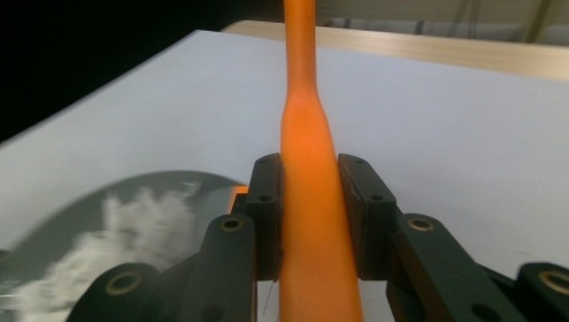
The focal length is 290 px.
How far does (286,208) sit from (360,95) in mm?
230

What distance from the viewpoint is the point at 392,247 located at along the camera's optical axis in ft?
0.237

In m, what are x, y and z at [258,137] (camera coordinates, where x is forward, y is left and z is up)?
(0.278, 0.024, 0.022)

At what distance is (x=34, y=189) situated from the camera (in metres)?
0.291

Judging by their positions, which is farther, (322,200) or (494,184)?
(494,184)

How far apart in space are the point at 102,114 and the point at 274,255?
0.388m

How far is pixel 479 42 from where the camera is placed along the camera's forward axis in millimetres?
355

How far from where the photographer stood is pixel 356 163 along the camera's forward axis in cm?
10.3

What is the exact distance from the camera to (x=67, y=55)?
2.429 ft

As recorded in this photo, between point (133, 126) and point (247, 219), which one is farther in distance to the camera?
point (133, 126)

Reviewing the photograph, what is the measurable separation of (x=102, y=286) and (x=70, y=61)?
35.85 inches

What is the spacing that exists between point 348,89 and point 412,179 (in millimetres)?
132

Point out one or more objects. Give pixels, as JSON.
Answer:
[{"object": "handle", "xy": [305, 126]}, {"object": "dustpan", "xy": [81, 207]}]

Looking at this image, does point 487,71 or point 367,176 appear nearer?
point 367,176

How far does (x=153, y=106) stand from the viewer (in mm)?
362

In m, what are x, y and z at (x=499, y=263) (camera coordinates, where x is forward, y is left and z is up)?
(0.158, -0.118, -0.057)

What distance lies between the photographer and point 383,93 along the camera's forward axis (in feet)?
0.938

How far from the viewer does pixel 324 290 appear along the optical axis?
0.231 feet
